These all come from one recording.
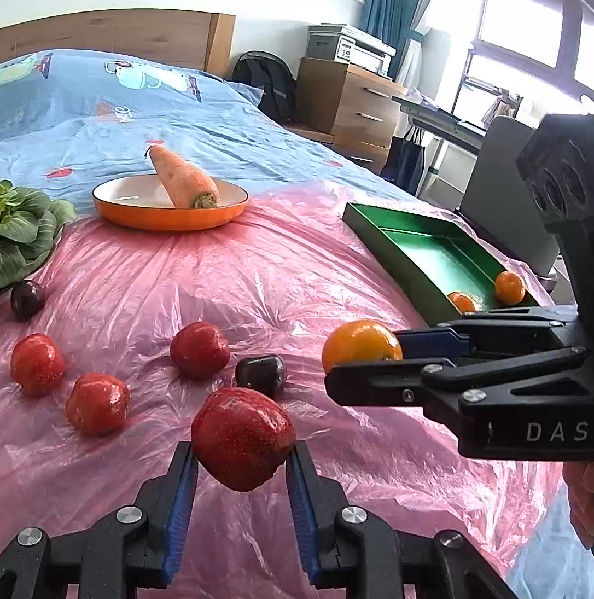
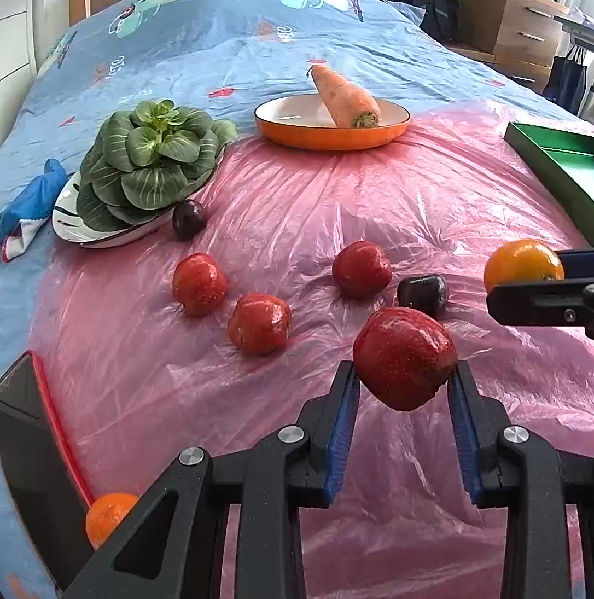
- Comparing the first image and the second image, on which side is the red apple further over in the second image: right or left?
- right
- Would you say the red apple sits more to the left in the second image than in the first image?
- no
